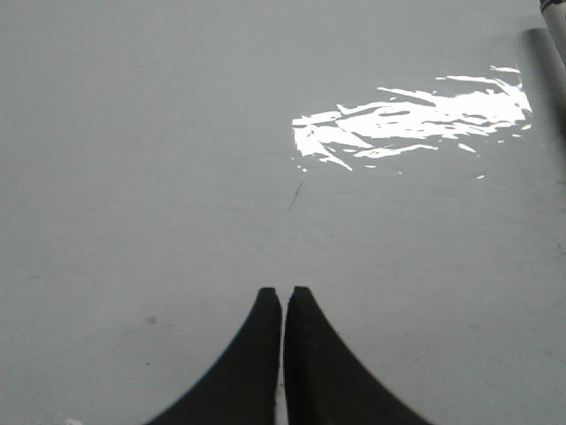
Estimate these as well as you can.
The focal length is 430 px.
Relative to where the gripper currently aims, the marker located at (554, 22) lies 13.8 centimetres right and 7.5 centimetres up.
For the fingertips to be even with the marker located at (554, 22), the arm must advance 13.6 centimetres.
